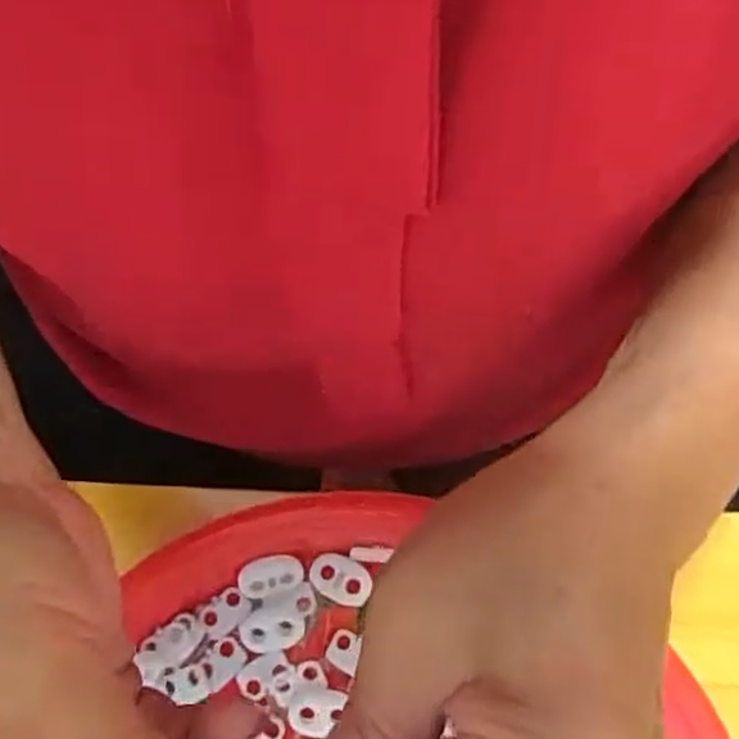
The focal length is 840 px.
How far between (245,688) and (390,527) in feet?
0.241

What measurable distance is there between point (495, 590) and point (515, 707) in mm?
22

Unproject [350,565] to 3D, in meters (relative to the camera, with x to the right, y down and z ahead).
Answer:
(-0.006, 0.069, 0.291)

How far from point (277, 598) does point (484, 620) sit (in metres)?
0.140

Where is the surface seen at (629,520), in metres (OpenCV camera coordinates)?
(0.055, 0.032, 0.176)

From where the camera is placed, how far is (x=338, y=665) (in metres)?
0.285

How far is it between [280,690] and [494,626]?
144mm

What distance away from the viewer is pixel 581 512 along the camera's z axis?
0.569ft

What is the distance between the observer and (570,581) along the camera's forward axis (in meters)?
0.165

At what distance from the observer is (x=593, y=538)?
171mm

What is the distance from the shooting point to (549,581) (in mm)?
165

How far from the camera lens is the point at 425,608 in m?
0.175

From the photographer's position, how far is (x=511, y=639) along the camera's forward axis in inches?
6.35

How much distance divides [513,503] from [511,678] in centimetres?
3.6

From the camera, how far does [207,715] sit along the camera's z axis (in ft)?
0.657

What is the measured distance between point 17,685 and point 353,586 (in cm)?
14.1

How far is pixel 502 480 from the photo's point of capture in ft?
0.615

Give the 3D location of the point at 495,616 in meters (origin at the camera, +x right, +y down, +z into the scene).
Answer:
(0.025, 0.049, 0.164)
